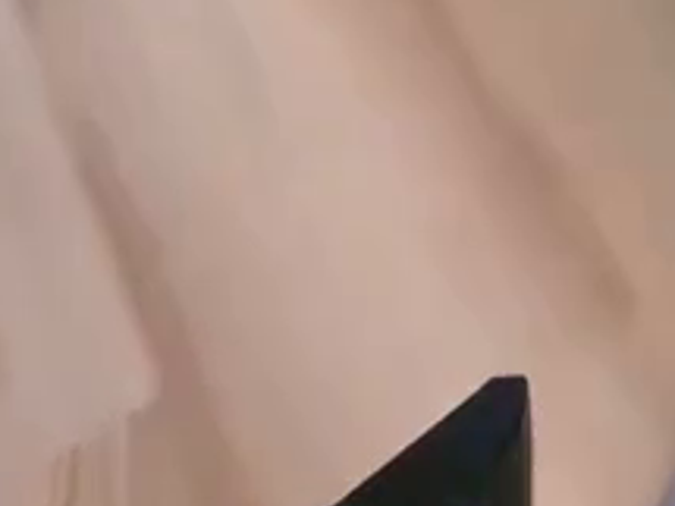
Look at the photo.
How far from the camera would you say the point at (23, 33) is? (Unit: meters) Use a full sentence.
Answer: Relative to the camera, the point at (23, 33) sits at a depth of 0.420 meters.
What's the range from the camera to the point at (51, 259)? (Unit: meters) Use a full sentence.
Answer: The point at (51, 259) sits 0.372 meters from the camera.
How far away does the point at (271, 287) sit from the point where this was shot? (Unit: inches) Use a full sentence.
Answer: Relative to the camera, the point at (271, 287) sits at a depth of 13.2 inches.
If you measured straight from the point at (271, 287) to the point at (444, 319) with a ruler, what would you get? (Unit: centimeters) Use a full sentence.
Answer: The direct distance between the point at (271, 287) and the point at (444, 319) works out to 5.9 centimeters.
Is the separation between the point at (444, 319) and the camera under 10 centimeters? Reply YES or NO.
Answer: NO
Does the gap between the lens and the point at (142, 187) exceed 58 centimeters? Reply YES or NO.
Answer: NO
